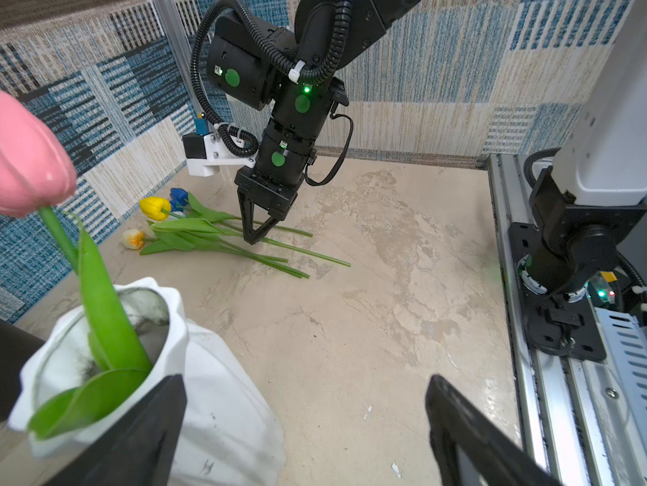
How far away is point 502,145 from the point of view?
1.959ft

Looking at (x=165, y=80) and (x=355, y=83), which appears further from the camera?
(x=165, y=80)

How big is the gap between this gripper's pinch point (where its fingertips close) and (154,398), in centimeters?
4.5

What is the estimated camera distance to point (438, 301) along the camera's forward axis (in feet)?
1.29

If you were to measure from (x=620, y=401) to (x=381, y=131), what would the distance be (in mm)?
549

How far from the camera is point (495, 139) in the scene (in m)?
0.59

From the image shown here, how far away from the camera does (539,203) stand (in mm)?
317

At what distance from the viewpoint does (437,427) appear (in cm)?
9.4

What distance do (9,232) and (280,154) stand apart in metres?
0.50

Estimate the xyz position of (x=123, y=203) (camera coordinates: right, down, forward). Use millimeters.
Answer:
(-461, -85, 588)

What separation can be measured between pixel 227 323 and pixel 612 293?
1.679ft

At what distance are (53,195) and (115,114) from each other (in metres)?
0.60

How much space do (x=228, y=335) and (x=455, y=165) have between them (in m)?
0.59

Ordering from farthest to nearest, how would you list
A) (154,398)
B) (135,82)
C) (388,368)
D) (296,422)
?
1. (135,82)
2. (388,368)
3. (296,422)
4. (154,398)

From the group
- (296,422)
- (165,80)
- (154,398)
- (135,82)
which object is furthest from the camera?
(165,80)

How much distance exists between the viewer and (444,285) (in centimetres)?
40.8

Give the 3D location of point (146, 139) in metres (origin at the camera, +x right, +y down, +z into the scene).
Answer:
(-0.427, -0.233, 0.617)

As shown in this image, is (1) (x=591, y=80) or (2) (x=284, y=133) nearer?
(2) (x=284, y=133)

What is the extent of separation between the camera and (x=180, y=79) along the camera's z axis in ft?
2.22

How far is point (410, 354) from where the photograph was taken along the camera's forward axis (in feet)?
1.14

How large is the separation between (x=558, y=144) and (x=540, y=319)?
39.3cm

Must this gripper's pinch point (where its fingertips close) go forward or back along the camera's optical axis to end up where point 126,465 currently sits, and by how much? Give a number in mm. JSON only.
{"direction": "back", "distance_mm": 32}

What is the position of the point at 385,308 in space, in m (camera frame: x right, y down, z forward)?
(0.085, 0.085, 0.390)

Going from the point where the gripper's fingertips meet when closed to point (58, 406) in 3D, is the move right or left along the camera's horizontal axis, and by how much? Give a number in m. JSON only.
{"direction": "left", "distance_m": 0.083}

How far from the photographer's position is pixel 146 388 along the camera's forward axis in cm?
10.2

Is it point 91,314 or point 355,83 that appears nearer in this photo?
point 91,314

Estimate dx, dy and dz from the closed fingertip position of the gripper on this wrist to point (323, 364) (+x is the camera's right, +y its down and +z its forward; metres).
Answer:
(0.007, 0.093, 0.250)
